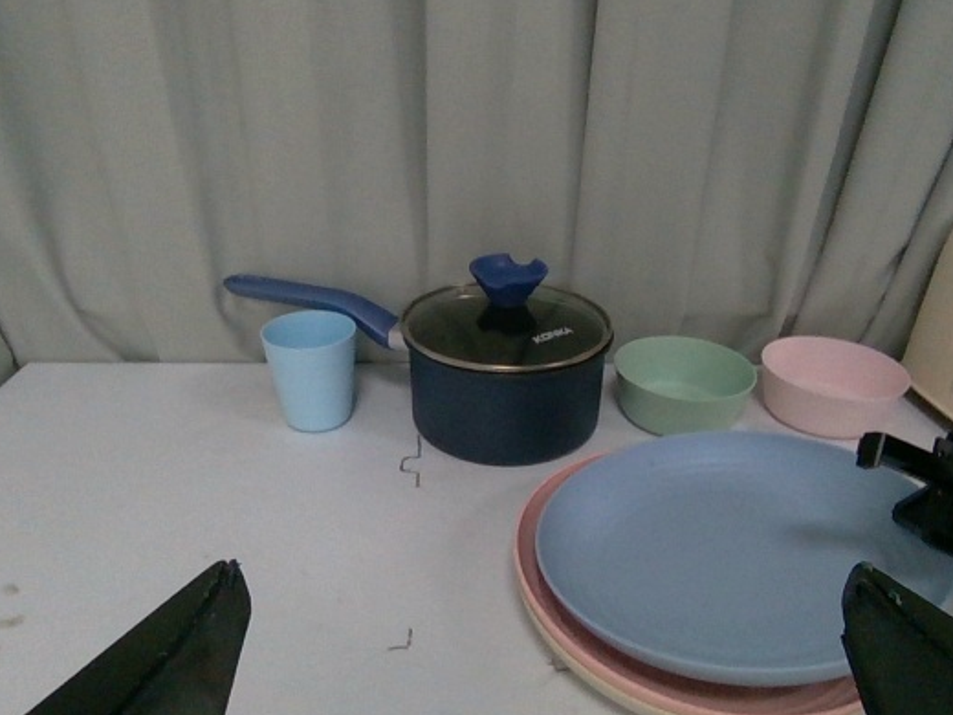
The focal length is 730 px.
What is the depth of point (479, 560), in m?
0.480
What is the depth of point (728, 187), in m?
0.619
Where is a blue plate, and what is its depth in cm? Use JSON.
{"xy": [702, 550], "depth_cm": 45.2}
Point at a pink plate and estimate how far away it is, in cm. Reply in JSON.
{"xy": [710, 710], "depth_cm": 35.2}
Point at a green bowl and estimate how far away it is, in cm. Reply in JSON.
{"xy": [686, 367], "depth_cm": 67.2}
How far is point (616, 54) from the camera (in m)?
0.541
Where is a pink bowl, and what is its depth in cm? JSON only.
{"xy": [853, 380], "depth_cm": 66.4}
